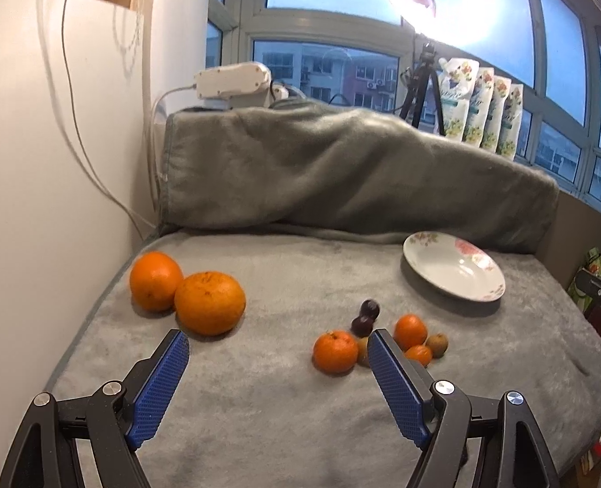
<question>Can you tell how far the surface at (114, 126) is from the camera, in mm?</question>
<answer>Approx. 280 millimetres</answer>
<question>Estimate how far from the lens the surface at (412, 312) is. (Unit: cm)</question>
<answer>Approx. 31.0 centimetres</answer>
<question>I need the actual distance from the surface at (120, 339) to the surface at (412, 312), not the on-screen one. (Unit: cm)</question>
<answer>Approx. 33.8 centimetres</answer>
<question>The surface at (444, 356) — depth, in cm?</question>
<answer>Approx. 24.8 centimetres</answer>
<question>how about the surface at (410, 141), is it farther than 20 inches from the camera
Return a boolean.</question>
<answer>False</answer>
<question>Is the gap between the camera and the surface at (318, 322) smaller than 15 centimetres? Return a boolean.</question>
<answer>False</answer>
